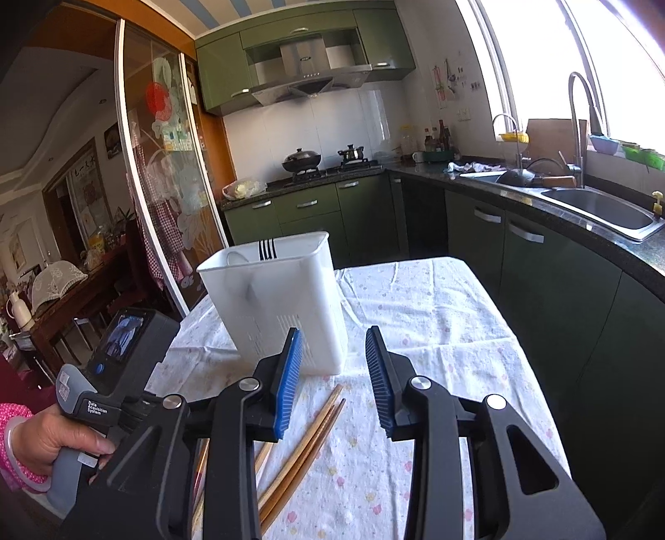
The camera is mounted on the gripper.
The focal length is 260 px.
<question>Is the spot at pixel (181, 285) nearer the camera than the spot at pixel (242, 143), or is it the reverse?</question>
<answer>the spot at pixel (181, 285)</answer>
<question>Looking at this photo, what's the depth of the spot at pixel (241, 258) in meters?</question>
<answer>approx. 0.298 m</answer>
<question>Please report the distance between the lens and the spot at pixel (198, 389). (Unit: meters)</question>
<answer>approx. 0.301 m</answer>
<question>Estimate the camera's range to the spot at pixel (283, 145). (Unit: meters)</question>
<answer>approx. 2.110 m</answer>
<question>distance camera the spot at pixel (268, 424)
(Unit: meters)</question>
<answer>approx. 0.064 m</answer>
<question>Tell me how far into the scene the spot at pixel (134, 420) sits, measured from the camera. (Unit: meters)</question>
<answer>approx. 0.120 m</answer>
